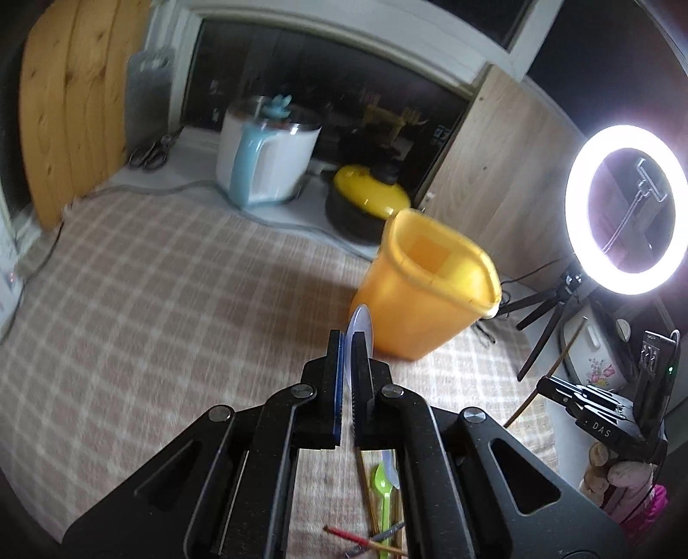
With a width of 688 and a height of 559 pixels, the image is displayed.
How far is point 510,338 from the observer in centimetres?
47.4

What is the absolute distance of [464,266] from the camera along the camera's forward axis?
1.078 feet

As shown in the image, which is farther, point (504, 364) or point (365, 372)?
point (504, 364)

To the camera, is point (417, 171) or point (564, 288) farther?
point (417, 171)

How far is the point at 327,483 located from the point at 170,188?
523 millimetres

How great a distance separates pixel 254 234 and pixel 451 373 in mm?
380

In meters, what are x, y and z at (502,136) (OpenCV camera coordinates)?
(0.327, -0.283, 0.422)

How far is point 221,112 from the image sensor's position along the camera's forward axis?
51.4 centimetres

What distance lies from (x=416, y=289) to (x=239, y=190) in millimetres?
306

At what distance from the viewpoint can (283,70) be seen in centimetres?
44.6

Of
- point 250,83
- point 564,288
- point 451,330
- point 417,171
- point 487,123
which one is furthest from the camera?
point 417,171

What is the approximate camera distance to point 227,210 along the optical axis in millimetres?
416

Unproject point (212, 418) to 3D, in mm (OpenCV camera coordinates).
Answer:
(-38, 42, 62)

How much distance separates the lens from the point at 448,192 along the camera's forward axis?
51.5cm

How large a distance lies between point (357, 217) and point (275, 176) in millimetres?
157

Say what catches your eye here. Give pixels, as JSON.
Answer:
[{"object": "translucent plastic spoon", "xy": [360, 320]}]

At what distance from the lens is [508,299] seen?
0.572m

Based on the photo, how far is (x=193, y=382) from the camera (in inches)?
9.12
